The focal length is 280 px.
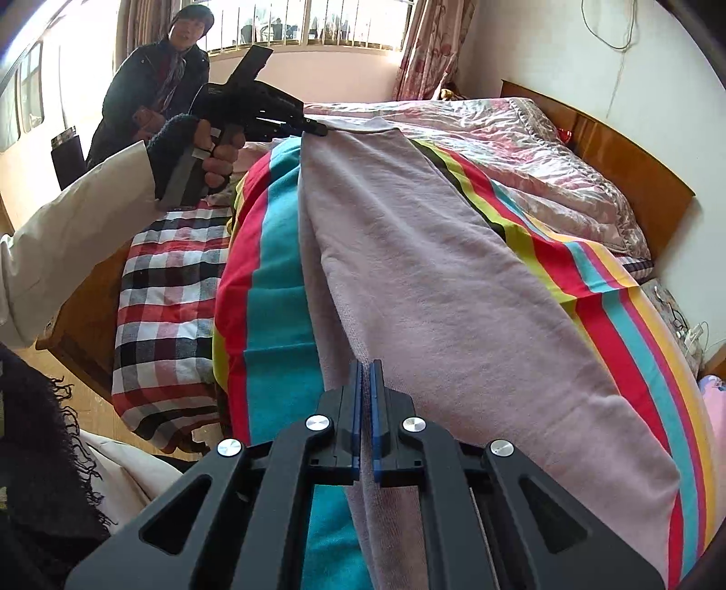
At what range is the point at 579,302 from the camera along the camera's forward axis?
262 millimetres

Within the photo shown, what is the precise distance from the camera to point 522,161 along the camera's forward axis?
109.8 centimetres

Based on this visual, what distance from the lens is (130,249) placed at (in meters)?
0.46

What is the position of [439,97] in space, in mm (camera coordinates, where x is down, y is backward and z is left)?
(-1437, -1550, -523)

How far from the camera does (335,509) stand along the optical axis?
0.452 ft

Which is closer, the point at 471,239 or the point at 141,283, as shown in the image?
the point at 471,239

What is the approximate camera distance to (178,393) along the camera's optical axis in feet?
1.19

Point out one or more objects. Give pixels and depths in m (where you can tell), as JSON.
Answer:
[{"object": "striped blanket", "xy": [282, 282], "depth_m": 0.245}, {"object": "person", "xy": [159, 82]}, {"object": "pants", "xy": [435, 272], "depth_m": 0.220}]

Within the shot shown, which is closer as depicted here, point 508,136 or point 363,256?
point 363,256

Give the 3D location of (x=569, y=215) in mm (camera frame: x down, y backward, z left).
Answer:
(-304, -767, -730)

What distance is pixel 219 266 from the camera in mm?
493

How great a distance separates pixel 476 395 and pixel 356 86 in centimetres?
224.6

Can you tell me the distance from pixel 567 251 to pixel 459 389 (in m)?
0.31

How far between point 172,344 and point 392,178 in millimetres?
420

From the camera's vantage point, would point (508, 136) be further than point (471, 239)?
Yes

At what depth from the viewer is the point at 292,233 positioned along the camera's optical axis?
285 millimetres

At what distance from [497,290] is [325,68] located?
2151 mm

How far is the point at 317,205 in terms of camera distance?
0.856ft
